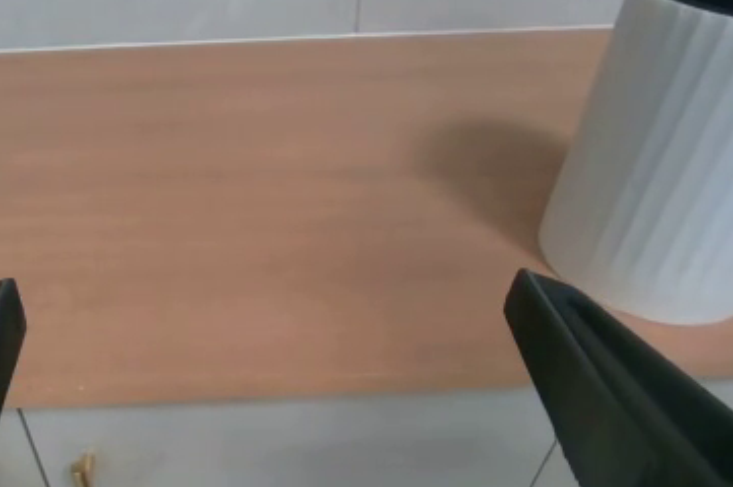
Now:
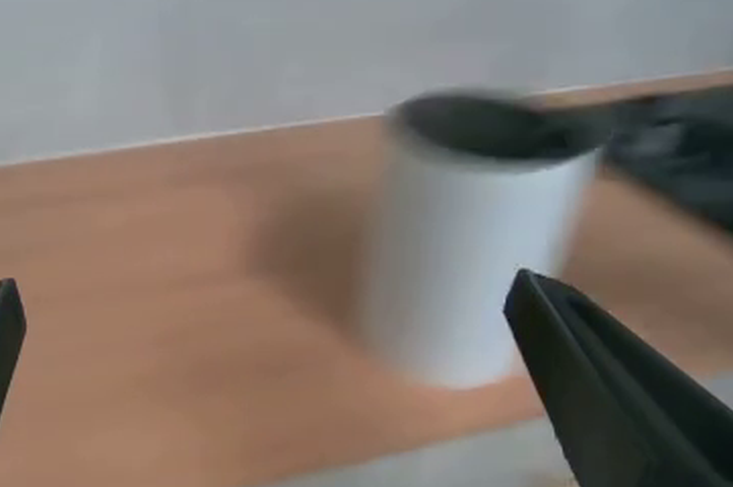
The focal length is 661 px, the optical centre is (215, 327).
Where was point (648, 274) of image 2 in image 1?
out of view
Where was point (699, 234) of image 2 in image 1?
out of view
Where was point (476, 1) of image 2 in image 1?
out of view
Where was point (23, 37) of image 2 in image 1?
out of view
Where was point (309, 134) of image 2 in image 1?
[502, 47]
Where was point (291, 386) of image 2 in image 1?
[453, 291]
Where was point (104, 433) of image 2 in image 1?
[234, 306]
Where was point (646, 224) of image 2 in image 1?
out of view
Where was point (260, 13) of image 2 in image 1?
out of view
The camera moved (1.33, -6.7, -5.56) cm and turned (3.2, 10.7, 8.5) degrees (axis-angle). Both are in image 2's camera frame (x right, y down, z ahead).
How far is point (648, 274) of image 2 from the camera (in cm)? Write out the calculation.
Same point in image 1: out of view, so can't triangulate
Depth ~ 68.5 cm
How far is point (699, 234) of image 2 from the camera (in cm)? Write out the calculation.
Same point in image 1: out of view, so can't triangulate
Depth ~ 75.0 cm
